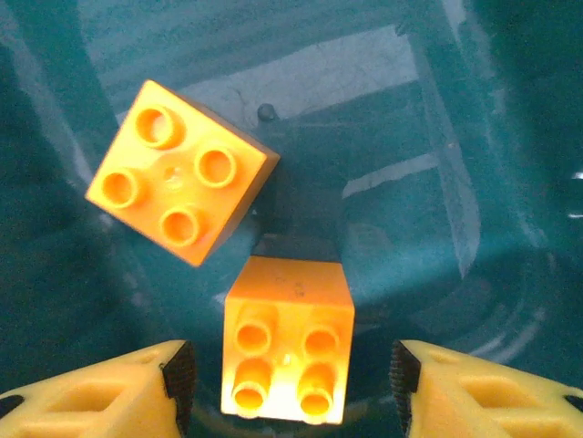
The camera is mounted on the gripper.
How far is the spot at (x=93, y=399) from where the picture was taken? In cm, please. 7.1 centimeters.
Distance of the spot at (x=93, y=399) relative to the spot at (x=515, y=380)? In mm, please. 83 millimeters.
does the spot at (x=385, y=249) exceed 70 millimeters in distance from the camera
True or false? True.
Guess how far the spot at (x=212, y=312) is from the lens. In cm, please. 12.8 centimeters.
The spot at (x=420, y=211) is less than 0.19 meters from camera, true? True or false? True.
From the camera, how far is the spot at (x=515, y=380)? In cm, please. 6.8 centimeters.
